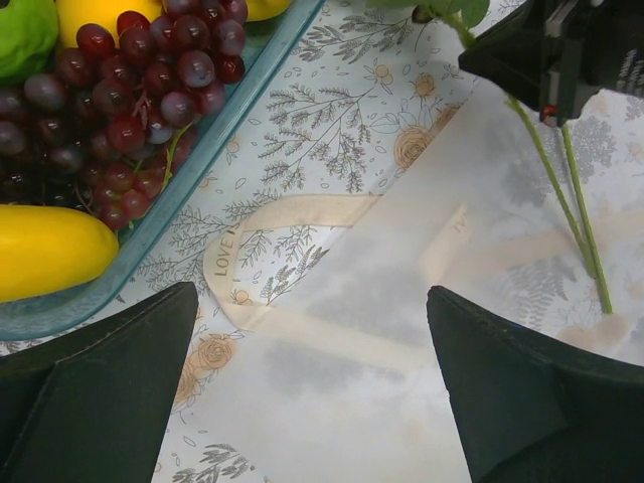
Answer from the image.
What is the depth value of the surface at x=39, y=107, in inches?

Depth: 8.6 inches.

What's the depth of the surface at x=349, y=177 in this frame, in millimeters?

About 330 millimeters.

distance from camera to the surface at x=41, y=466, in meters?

Depth: 0.069 meters.

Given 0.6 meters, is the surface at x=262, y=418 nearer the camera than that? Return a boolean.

true

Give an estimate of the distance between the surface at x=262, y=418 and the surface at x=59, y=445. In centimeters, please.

I'd say 28.5 centimeters.

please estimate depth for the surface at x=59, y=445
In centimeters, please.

I'd say 7.1 centimeters.

